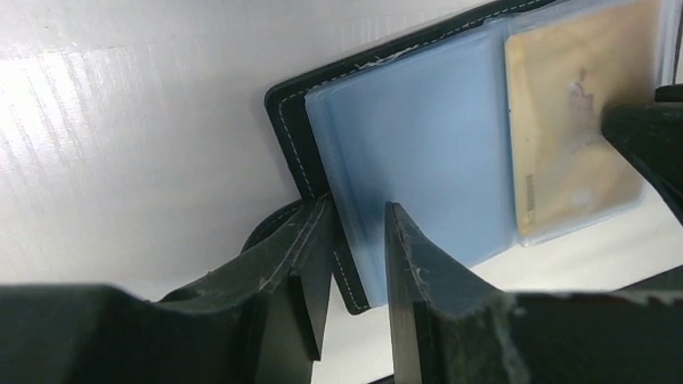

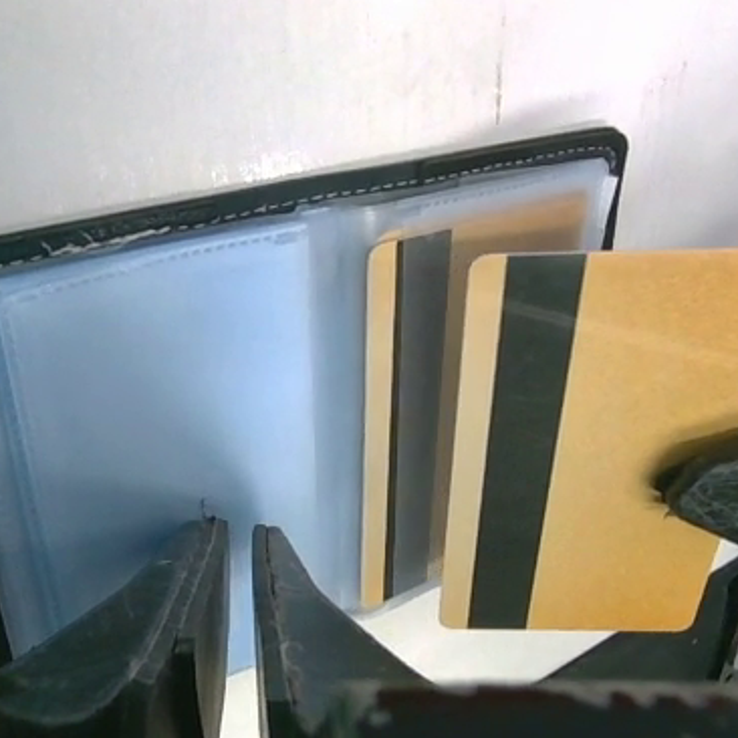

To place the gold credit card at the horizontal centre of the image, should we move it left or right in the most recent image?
left

